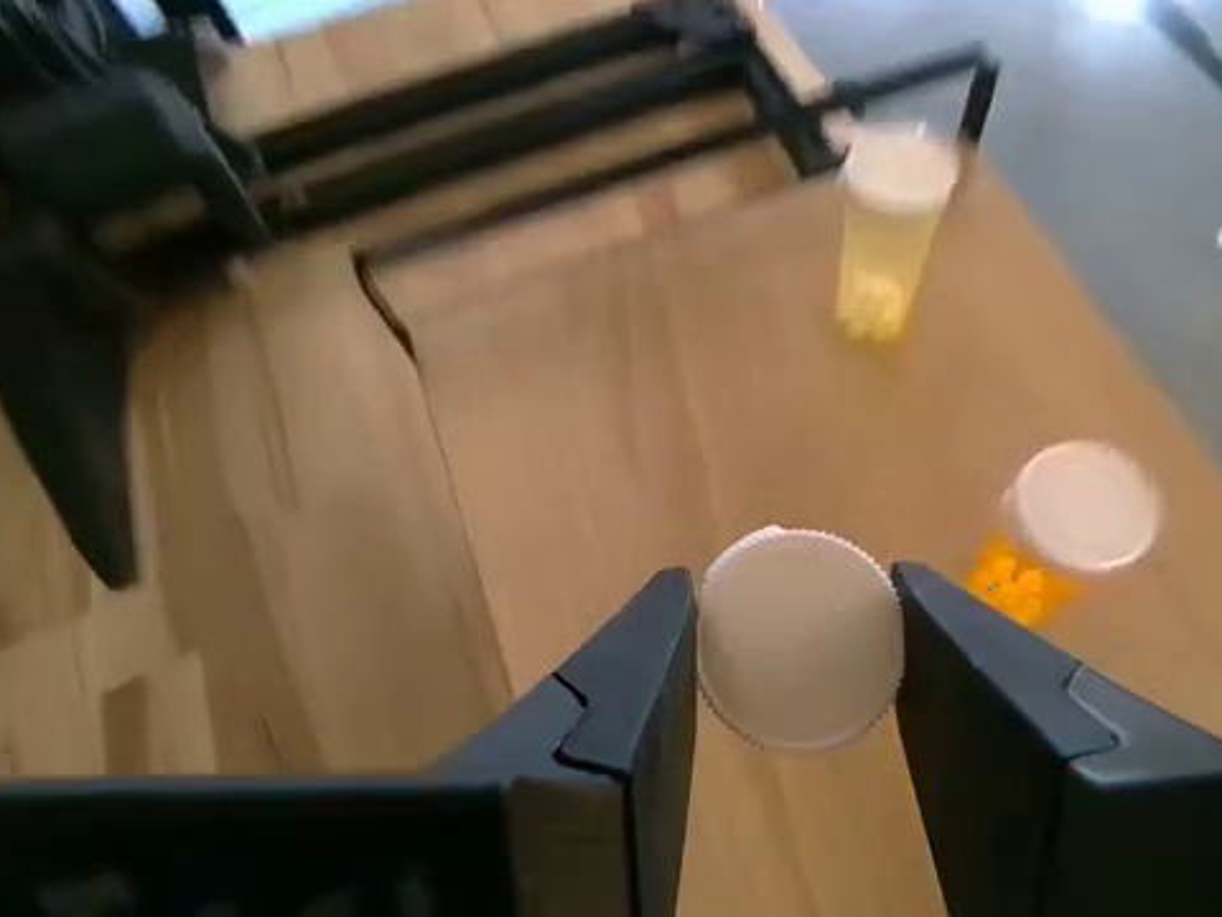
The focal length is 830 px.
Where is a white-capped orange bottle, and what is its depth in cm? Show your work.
Location: (798, 635)
Edge pixels: (800, 528), (800, 750)
Size in pixels = 750 - 528 = 222 px
Physical size: about 2.6 cm
Depth = focal length * physical size / size in pixels = 830 * 2.6 / 222 = 9.7 cm
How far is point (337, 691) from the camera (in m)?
0.35
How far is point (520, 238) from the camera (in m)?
0.46
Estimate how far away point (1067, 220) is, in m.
1.50
